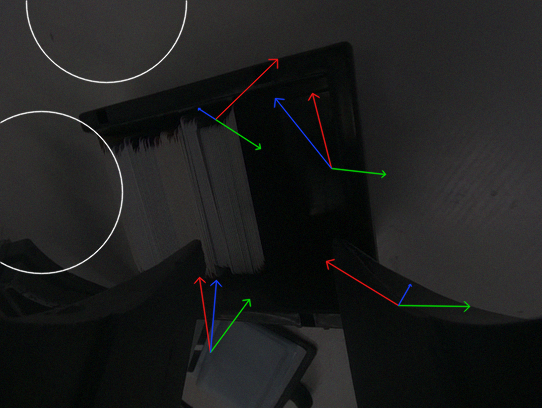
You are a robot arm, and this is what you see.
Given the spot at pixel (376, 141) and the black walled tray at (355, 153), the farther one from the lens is the spot at pixel (376, 141).
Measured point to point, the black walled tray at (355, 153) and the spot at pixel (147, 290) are 0.09 m apart.
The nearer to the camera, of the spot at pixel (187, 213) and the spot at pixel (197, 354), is the spot at pixel (187, 213).
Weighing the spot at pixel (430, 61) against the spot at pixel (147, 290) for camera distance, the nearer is the spot at pixel (147, 290).
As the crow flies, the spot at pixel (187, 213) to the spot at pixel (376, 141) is 0.12 m.
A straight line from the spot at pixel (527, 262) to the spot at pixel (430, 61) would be 0.12 m long.
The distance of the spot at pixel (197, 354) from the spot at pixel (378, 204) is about 0.22 m.
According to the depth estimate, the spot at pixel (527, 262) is 0.19 m from the camera.
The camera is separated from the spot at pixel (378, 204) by 0.21 m.
